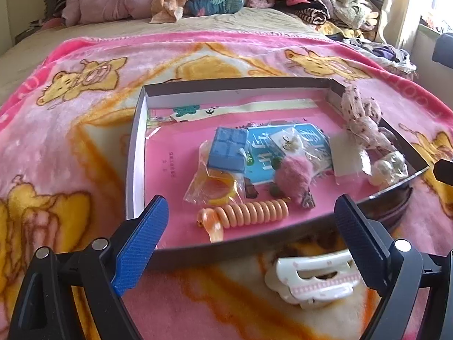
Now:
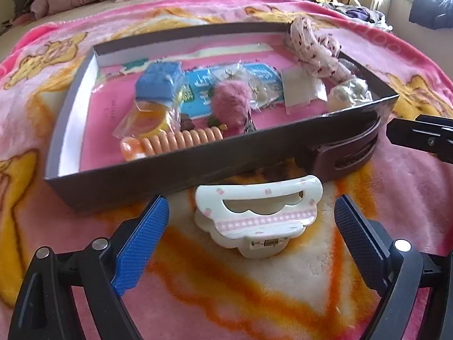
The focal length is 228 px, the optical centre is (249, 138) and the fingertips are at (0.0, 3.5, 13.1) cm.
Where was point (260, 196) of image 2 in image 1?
[323, 266]
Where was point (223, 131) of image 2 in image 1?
[287, 203]
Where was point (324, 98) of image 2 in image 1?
[368, 171]
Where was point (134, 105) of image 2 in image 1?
[202, 169]
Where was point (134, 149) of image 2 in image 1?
[213, 220]
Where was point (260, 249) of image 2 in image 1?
[317, 304]
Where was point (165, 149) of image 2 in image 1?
[239, 221]
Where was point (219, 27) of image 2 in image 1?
[269, 80]
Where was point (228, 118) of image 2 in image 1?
[291, 191]
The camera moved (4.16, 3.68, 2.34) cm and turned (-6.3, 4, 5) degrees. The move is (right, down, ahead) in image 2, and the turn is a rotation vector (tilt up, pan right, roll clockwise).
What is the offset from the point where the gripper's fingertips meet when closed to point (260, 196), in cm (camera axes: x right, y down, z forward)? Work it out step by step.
Same point in image 1: (323, 266)
Lens distortion: too large to triangulate
Depth by eye ~ 12.0 cm
Right of the camera = (x - centre x) * depth / focal length = (260 - 249) * 12.0 / 228 = 0.6 cm
Down from the camera = (y - centre y) * depth / focal length = (196 - 138) * 12.0 / 228 = 3.1 cm
From the fingertips = (right, down, depth) - fingertips = (0.6, 3.1, 12.0) - (0.0, 3.5, 13.1) = (0.6, -0.4, -1.1) cm
Between the fingers? yes
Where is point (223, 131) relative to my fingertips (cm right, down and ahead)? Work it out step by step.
Same point in image 1: (287, 203)
Lens distortion: small
Without the rotation = (287, 203) rotated by (6.3, -4, -5) degrees = (274, 173)
Shift in x = 274 - 223 = 51 px
Pixels from centre = 274 - 249 = 25 px
Depth = (focal length * move right - pixels from centre * move ahead) / shift = (228 * 4.16 - 25 * 2.34) / 51 = (948.48 - 58.5) / 51 = 889.98 / 51 = 17.5 cm
Right of the camera = (x - centre x) * depth / focal length = (223 - 249) * 17.5 / 228 = -2.0 cm
Down from the camera = (y - centre y) * depth / focal length = (131 - 138) * 17.5 / 228 = -0.5 cm
From the fingertips = (right, down, depth) - fingertips = (-2.0, -0.5, 17.5) - (0.0, 3.5, 13.1) = (-2.0, -4.0, 4.4) cm
Between the fingers? no
